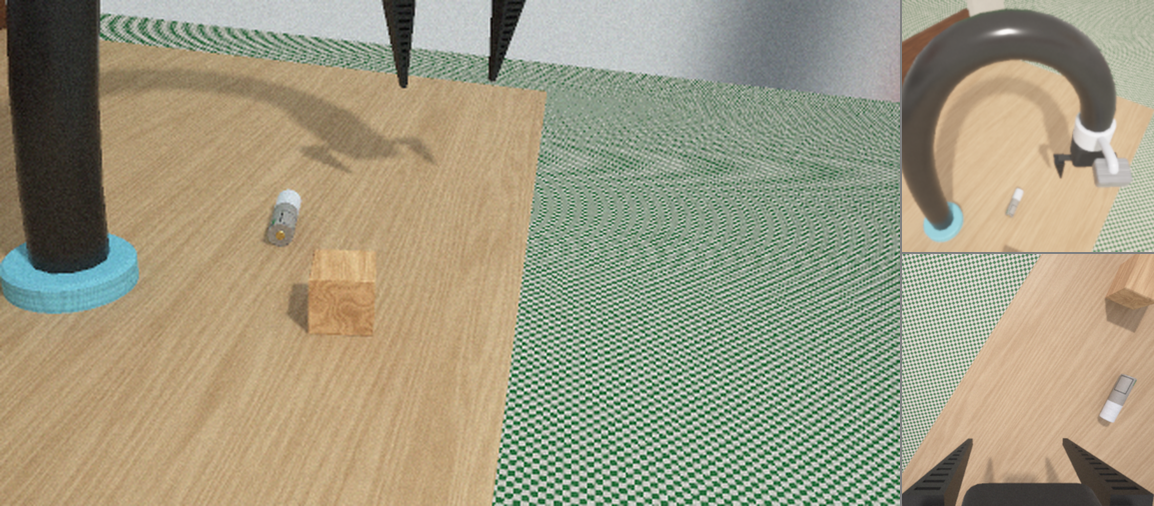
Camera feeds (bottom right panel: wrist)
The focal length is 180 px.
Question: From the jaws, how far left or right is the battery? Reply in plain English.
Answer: The lateral move that lines the hand up with the battery is 14.7 centimetres to the right.

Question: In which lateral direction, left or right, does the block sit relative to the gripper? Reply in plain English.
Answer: With respect to the fingers, the block is located on the right.

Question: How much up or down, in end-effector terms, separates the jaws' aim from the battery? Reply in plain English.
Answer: In the gripper frame, the vertical correction needed to align with the battery is 1.8 centimetres up.

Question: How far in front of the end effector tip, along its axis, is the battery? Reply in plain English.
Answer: The approach depth from the fingertips to the battery is about 9.4 centimetres.

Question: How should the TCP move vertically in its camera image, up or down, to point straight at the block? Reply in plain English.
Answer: As shown by the wrist cam, the gripper reaches the block in aim by moving up.

